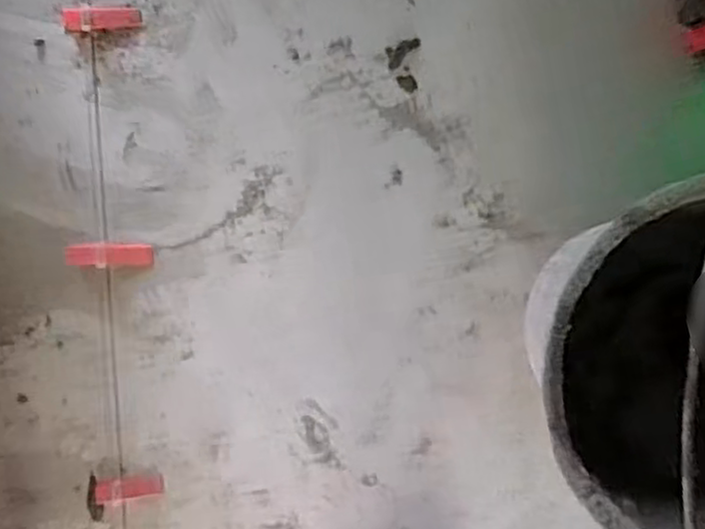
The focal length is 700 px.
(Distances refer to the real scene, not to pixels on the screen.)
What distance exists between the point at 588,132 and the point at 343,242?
315 millimetres

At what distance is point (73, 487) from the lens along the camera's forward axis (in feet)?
2.66

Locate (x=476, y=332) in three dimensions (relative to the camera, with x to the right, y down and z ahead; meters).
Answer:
(0.141, 0.076, 0.799)

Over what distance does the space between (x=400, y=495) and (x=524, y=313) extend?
0.25m

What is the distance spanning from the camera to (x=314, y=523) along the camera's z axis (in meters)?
0.81

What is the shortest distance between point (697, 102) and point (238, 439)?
0.66 m

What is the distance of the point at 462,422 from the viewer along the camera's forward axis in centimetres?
81.1

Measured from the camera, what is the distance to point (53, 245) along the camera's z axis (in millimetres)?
779

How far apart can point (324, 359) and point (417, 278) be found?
141 mm

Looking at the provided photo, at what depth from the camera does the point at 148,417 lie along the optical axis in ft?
2.63

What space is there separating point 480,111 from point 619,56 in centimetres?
18.7

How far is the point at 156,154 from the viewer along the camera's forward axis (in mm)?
776

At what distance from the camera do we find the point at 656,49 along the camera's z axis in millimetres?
803

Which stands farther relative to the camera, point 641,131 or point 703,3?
point 641,131

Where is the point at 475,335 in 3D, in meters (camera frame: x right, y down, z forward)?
(0.140, 0.080, 0.799)

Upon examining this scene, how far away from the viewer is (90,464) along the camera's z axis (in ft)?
2.65

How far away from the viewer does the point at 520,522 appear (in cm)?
82.8

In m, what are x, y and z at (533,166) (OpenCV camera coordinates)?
(0.206, -0.113, 0.790)

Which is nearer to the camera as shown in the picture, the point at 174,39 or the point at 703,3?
the point at 703,3
